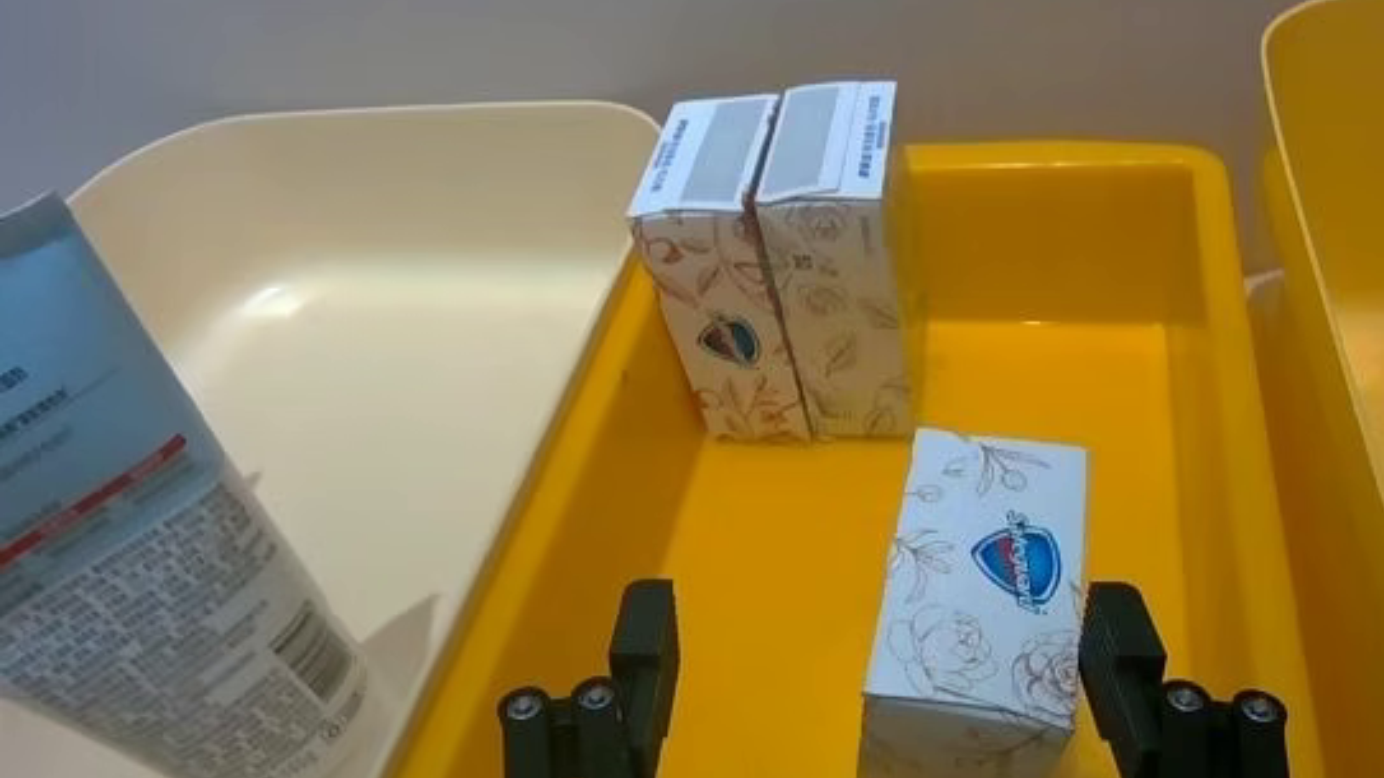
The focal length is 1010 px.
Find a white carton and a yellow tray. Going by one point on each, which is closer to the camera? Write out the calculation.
White carton: at (694, 230), depth ≈ 27.9 cm
Yellow tray: at (1079, 264), depth ≈ 34.5 cm
Comparison: 27.9 < 34.5
Closer to the camera: white carton
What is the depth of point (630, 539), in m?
0.293
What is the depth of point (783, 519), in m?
0.324
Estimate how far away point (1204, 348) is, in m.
0.270
